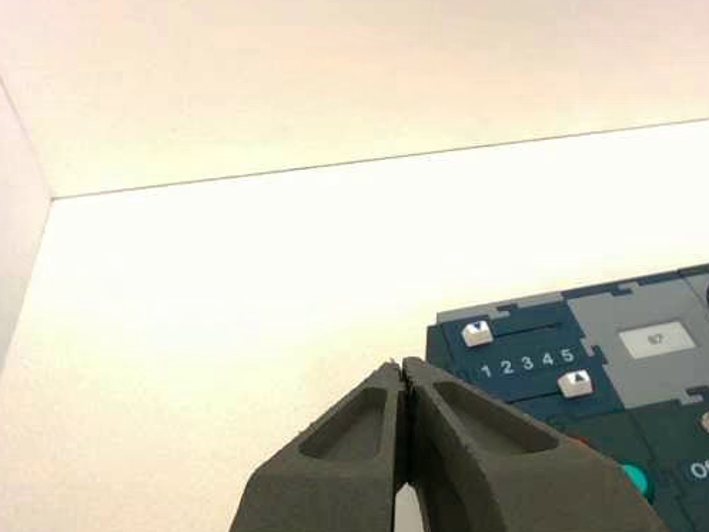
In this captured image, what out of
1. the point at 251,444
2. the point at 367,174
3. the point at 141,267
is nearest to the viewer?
the point at 251,444

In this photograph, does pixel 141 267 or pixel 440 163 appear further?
pixel 440 163

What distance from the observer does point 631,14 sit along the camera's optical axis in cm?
66.5

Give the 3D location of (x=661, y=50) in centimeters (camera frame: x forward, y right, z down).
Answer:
(69.7, 34.7, -24.4)

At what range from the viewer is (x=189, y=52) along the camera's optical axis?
642mm

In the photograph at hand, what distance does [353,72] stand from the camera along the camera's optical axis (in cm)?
67.7

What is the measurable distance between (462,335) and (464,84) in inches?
14.22

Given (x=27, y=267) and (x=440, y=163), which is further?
(x=440, y=163)

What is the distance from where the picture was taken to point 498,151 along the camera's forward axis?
2.437ft

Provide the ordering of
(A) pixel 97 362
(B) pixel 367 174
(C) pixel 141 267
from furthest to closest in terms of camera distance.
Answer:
1. (B) pixel 367 174
2. (C) pixel 141 267
3. (A) pixel 97 362

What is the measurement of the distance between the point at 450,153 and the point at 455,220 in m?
0.12

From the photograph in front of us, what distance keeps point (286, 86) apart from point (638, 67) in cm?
40.4

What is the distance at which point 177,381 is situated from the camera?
542mm

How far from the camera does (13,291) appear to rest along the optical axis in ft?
2.00

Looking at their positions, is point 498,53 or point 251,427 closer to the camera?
point 251,427

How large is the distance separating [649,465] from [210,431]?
0.33 metres

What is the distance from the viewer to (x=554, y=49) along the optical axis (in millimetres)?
682

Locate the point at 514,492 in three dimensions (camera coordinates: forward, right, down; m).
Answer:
(0.076, 0.020, 0.028)

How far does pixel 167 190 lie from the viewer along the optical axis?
2.434 feet

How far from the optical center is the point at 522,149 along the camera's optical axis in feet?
2.44

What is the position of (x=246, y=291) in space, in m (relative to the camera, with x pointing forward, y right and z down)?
(0.614, -0.107, 0.026)

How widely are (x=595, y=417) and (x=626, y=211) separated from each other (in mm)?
324

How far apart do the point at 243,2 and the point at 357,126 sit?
7.31 inches
